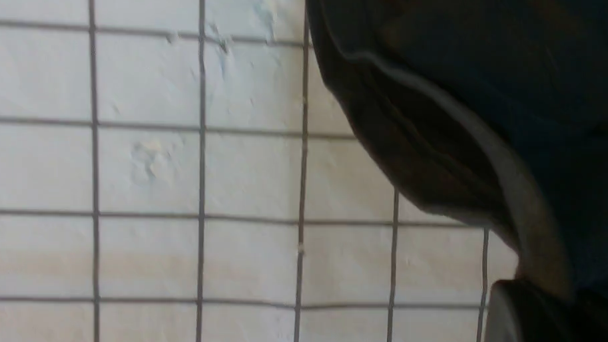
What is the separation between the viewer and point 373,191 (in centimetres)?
29.6

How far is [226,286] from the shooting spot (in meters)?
0.297

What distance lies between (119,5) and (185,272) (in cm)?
12.8

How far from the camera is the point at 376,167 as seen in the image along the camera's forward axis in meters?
0.294

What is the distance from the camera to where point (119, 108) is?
28.0 cm

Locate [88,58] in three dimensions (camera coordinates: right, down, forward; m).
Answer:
(-0.097, -0.051, 0.275)

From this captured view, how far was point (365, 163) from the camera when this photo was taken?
29.3 centimetres

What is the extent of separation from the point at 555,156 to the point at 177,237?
0.603 ft

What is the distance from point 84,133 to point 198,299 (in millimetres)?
95

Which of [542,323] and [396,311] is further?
[396,311]

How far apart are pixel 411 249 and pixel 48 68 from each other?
19.2 centimetres

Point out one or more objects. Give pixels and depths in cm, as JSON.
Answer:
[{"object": "tablecloth", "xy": [89, 175], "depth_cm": 28.3}, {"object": "shirt", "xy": [555, 22], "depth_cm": 27.9}]

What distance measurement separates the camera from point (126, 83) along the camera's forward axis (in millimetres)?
278

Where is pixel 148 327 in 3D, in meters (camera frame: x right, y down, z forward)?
(-0.076, 0.077, 0.296)

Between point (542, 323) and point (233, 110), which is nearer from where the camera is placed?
point (542, 323)

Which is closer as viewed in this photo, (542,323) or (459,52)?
(542,323)

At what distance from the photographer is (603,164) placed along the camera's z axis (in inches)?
11.06

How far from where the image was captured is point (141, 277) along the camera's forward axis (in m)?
0.292
